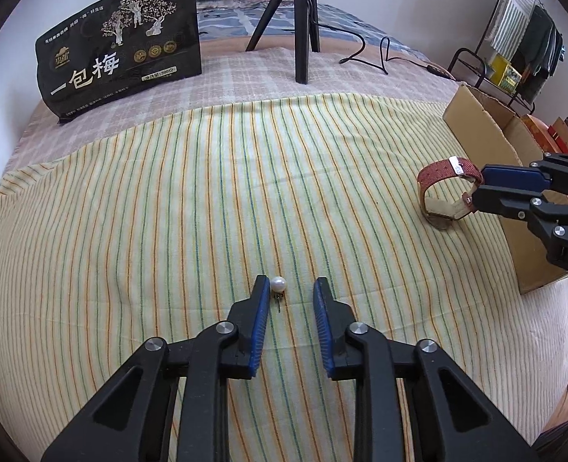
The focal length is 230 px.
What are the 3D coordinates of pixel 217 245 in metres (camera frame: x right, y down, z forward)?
(-0.039, 0.008, 0.133)

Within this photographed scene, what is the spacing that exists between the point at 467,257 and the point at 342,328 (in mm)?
140

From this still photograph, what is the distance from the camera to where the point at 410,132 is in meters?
0.21

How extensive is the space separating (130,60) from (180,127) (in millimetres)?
149

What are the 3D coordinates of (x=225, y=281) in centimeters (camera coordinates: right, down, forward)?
(-3.2, 2.8, 12.4)

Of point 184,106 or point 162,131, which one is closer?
point 162,131

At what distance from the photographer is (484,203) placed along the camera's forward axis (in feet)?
0.36

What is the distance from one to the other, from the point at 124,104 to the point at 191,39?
4.46 inches

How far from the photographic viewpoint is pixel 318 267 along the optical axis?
0.13 m

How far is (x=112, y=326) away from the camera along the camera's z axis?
3.99 inches

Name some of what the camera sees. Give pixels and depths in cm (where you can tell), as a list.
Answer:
- tripod (300, 34): 21.1 cm
- black snack bag (118, 61)
- box (478, 114)
- watch (440, 182)
- small pearl earring (278, 285): 12.2 cm

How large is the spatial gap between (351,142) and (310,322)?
149 millimetres

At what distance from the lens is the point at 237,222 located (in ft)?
0.46

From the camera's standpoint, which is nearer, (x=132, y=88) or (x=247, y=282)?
(x=247, y=282)

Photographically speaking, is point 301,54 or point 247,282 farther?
point 301,54

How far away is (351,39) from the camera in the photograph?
430mm

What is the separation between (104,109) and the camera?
0.20 meters

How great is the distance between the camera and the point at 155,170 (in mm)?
153
